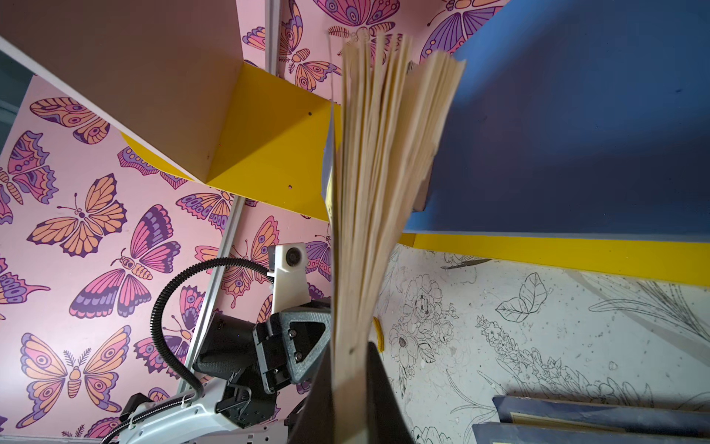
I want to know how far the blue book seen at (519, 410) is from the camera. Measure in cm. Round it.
25 cm

